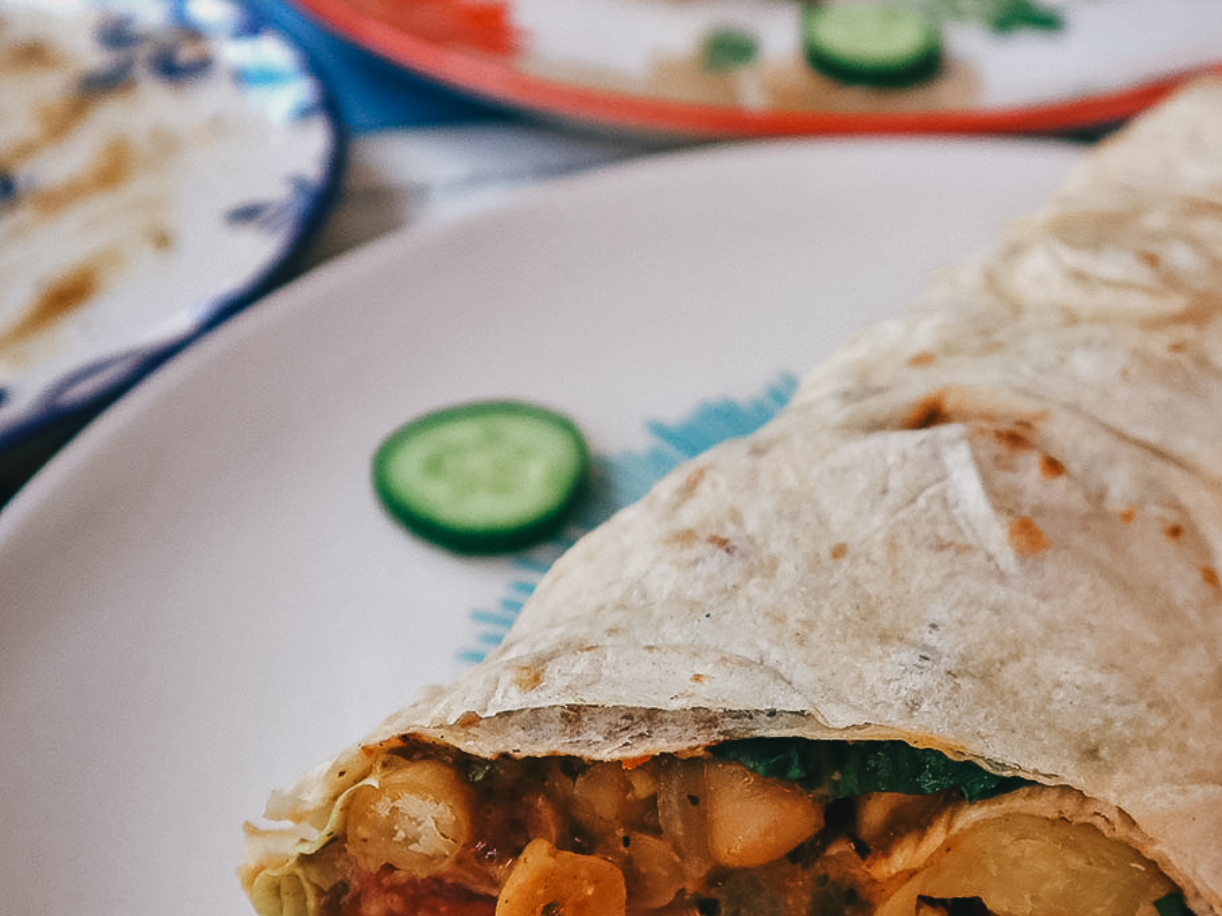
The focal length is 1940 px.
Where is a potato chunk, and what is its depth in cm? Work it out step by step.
Position in the image: (1031, 887)
Edges: (883, 900), (1170, 884)
Apparent size = √((1170 - 883)² + (900 - 884)²) = 287 px
Physical size ≈ 2.6 cm
Distance = focal length × physical size / apparent size = 1940 × 2.6 / 287 = 17.6 cm
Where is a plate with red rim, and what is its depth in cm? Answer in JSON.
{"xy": [757, 30], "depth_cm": 35.2}
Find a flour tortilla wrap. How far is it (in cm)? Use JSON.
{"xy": [1040, 569], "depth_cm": 18.1}
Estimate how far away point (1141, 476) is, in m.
0.192
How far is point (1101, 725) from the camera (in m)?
0.173
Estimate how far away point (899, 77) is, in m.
0.322
